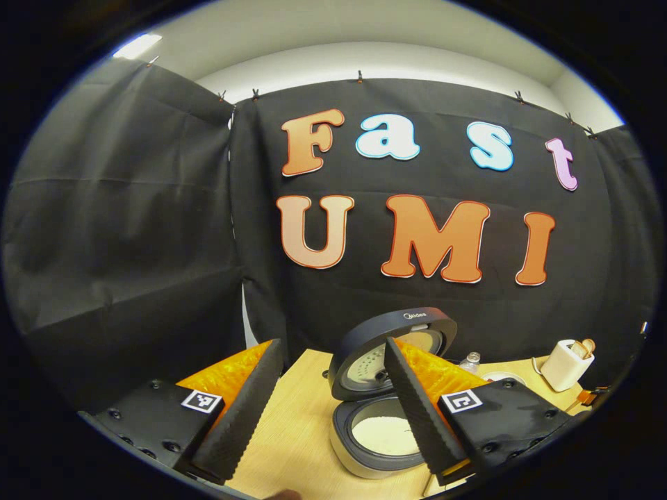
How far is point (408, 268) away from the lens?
2.459ft

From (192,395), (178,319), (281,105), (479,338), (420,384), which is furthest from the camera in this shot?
(281,105)

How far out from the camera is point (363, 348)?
279 millimetres

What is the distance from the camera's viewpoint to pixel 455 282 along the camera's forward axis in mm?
702

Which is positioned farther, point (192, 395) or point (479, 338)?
point (479, 338)

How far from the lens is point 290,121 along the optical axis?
83.2cm

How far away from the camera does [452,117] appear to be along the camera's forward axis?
0.63 m

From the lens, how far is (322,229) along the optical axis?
2.791 ft

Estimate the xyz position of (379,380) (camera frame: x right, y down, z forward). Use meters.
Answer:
(0.091, 0.288, 0.358)

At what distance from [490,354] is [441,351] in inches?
23.94

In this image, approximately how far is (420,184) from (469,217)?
0.21m

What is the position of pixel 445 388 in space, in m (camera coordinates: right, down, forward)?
(0.053, 0.074, 0.076)

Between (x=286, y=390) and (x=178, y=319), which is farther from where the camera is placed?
(x=178, y=319)

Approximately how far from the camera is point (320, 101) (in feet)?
2.56

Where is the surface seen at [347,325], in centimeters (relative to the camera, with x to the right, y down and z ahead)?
(5.8, 36.1, 88.7)

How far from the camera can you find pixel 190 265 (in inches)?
28.32

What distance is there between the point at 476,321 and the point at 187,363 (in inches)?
44.51

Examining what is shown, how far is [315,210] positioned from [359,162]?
0.884ft

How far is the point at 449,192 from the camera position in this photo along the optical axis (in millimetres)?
679

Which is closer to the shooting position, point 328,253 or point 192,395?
point 192,395

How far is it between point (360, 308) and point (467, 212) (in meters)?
0.57

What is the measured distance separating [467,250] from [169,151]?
3.849 feet

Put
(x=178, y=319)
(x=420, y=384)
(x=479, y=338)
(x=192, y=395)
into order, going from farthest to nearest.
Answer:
(x=479, y=338) > (x=178, y=319) > (x=420, y=384) > (x=192, y=395)
